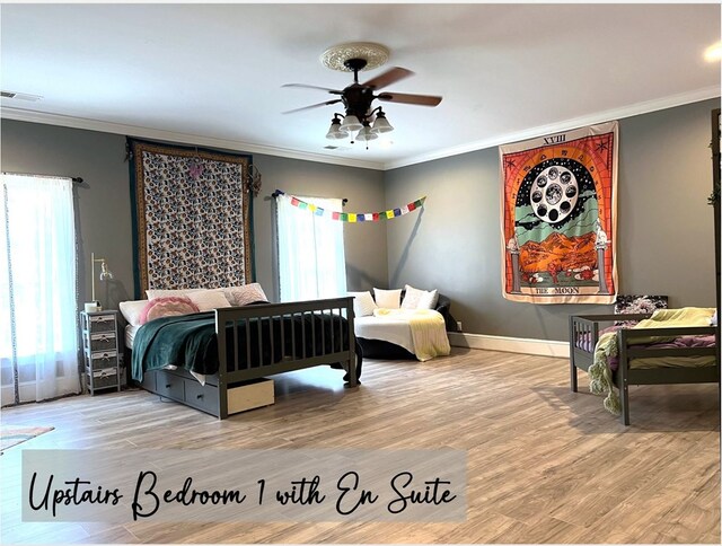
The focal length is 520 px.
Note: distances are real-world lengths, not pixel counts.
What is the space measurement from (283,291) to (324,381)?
1852 mm

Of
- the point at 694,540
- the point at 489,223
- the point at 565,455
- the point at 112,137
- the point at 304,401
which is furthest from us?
the point at 489,223

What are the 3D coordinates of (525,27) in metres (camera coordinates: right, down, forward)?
(1.05, -1.57, 3.34)

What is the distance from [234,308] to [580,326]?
2.84m

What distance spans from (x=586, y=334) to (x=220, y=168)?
4.28 meters

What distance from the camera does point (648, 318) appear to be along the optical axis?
463cm

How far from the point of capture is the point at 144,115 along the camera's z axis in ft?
16.4

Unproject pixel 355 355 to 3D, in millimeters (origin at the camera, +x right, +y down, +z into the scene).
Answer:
(-48, 789, 4961)

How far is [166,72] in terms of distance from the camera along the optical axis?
3.92 metres

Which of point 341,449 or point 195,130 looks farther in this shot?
point 195,130

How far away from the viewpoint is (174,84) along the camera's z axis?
4160 mm

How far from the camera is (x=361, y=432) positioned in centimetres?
349

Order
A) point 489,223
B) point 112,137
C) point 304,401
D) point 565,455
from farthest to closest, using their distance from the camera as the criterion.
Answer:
point 489,223 → point 112,137 → point 304,401 → point 565,455

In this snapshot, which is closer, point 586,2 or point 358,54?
point 586,2

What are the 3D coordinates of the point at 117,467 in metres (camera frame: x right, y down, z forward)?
(-1.39, 1.11, 2.99)

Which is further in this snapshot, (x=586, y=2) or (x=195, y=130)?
(x=195, y=130)

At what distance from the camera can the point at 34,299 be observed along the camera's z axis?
475 cm

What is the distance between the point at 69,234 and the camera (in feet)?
16.2

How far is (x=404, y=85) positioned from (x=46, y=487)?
376 centimetres

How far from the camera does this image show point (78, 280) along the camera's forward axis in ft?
16.5

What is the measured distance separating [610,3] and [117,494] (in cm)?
384

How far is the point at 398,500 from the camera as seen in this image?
2.48 metres

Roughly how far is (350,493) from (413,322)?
366cm
